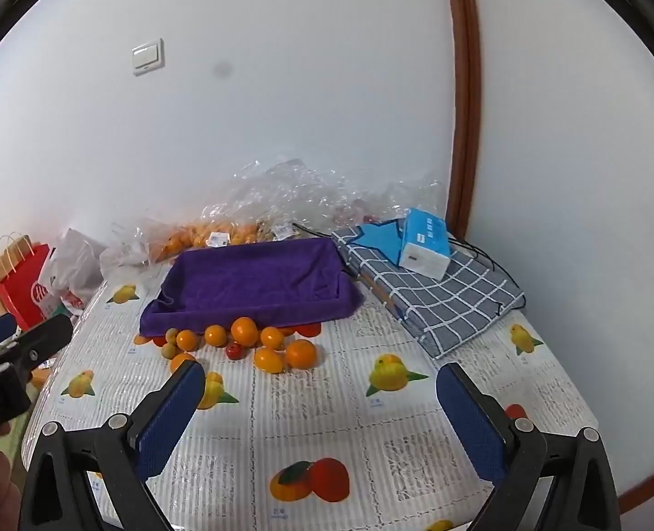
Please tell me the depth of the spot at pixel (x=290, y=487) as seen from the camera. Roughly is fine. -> ~22 cm.
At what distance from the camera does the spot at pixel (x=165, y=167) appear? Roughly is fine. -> ~60 cm.
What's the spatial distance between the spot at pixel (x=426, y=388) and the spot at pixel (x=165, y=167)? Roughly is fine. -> ~74 cm.
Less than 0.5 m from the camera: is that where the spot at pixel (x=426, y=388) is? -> Yes.
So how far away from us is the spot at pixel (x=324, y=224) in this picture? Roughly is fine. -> ~64 cm.
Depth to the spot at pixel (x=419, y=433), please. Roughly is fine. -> ~26 cm.
